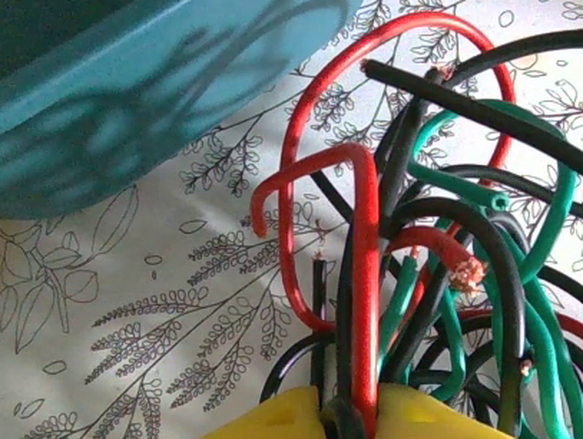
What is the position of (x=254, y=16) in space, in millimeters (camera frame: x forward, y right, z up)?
(119, -8, 43)

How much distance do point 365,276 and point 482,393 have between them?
66 mm

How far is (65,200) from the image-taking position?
13.6 centimetres

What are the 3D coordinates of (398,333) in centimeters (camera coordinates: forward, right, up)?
(9.9, 2.0, -2.1)

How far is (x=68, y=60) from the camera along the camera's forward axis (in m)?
0.090

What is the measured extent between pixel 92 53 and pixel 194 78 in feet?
0.115

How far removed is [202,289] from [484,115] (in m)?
0.086

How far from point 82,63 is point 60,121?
1.9cm

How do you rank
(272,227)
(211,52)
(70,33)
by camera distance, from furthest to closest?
(70,33), (272,227), (211,52)

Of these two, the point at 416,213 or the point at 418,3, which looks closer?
the point at 416,213

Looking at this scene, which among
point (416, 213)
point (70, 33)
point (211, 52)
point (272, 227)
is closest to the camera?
point (416, 213)

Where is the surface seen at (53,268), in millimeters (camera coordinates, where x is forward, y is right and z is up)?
(150, -61, -13)

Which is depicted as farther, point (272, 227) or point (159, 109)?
point (272, 227)

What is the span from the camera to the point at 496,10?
16.4 centimetres

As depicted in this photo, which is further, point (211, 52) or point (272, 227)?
point (272, 227)

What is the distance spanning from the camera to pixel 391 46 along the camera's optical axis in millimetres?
163

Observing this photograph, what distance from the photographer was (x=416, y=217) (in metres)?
0.086

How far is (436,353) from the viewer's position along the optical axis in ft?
0.415

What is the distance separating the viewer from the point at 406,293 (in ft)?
0.333

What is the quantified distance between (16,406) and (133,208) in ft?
0.181

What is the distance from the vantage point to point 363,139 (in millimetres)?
154

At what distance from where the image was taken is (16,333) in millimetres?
145
